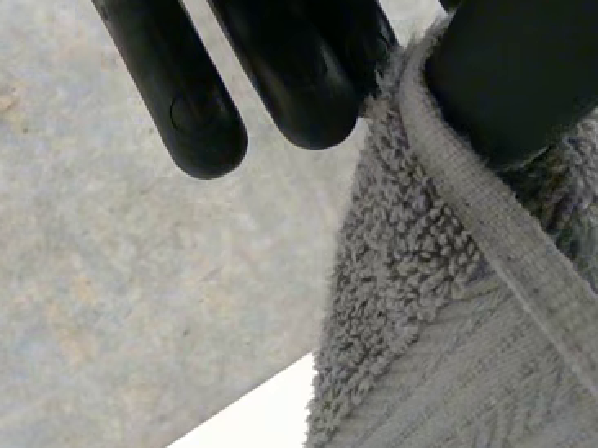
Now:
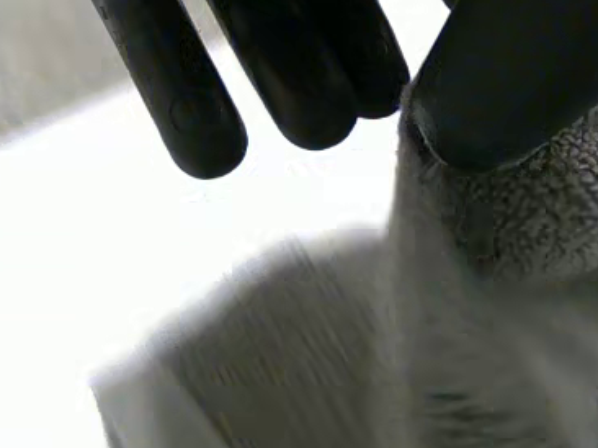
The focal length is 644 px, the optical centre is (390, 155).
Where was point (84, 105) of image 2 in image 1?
[187, 436]
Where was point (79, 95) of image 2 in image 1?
[183, 427]
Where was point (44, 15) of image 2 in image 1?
[156, 365]
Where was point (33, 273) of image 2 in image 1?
out of view
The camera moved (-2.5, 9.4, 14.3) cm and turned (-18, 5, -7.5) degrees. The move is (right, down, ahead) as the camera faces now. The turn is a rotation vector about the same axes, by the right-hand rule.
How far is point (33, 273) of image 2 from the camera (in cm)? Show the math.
In image 1: out of view, so can't triangulate
Depth: about 38.9 cm
